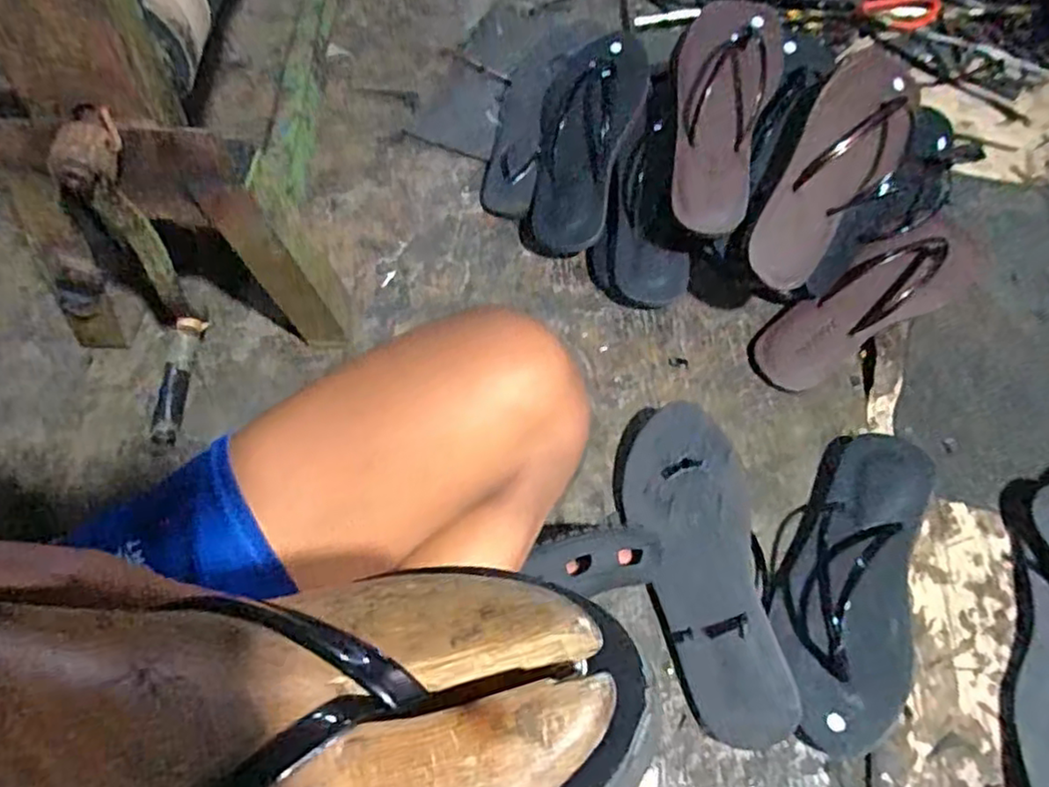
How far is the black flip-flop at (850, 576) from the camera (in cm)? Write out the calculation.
Edge pixels: (862, 434), (829, 757)
Physical size ≈ 26.0 cm
Size in pixels = √((862 − 829)² + (757 − 434)²) = 325 px
Focal length ≈ 660 px
Distance = focal length × physical size ÷ size in pixels = 660 × 26.0 ÷ 325 = 52.8 cm
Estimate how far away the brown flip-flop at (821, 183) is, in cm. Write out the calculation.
Edge pixels: (895, 55), (775, 291)
Physical size ≈ 24.1 cm
Size in pixels = √((895 − 775)² + (291 − 55)²) = 265 px
Distance = focal length × physical size ÷ size in pixels = 660 × 24.1 ÷ 265 = 60.0 cm
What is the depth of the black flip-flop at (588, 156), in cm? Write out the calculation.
Edge pixels: (615, 33), (544, 255)
Physical size ≈ 25.2 cm
Size in pixels = √((615 − 544)² + (255 − 33)²) = 233 px
Distance = focal length × physical size ÷ size in pixels = 660 × 25.2 ÷ 233 = 71.4 cm
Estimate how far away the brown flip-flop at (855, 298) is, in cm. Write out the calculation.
Edge pixels: (754, 370), (970, 235)
Physical size ≈ 24.8 cm
Size in pixels = √((970 − 754)² + (370 − 235)²) = 255 px
Distance = focal length × physical size ÷ size in pixels = 660 × 24.8 ÷ 255 = 64.2 cm
